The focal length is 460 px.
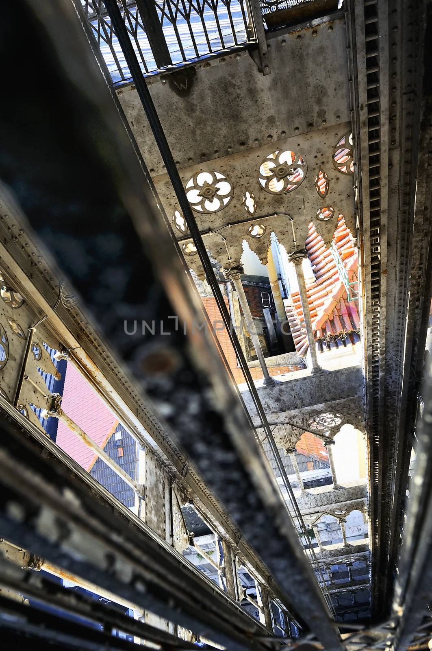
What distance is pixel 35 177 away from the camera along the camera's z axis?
0.57 m

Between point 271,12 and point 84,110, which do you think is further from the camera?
point 271,12

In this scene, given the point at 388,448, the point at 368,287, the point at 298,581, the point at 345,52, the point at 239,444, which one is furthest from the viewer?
the point at 388,448

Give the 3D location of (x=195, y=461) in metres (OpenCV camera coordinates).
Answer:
(-0.04, 0.24, 0.82)

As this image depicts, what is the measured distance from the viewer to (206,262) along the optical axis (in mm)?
2574

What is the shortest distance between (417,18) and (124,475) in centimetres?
599

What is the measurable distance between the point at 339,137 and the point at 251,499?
495 cm

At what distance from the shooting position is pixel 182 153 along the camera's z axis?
503 centimetres

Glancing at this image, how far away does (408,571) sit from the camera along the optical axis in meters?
1.07

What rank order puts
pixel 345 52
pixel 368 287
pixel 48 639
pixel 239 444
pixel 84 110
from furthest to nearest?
1. pixel 368 287
2. pixel 345 52
3. pixel 48 639
4. pixel 239 444
5. pixel 84 110

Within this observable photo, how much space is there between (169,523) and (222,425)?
704 centimetres

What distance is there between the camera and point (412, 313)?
19.3 ft

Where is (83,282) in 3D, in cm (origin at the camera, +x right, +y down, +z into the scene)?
(-18, -6, 63)

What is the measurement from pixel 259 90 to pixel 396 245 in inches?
91.6

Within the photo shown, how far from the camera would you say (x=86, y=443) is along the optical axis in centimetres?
579

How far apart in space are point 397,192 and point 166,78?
8.86 feet

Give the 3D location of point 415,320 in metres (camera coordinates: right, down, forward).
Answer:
(2.53, -0.06, 5.91)

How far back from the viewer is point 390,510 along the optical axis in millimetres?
8797

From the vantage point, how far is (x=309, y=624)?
1245 millimetres

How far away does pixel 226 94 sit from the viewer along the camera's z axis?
480 centimetres

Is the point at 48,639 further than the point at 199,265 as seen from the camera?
No

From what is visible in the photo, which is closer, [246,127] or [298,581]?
[298,581]

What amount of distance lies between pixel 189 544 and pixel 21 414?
17.5 feet
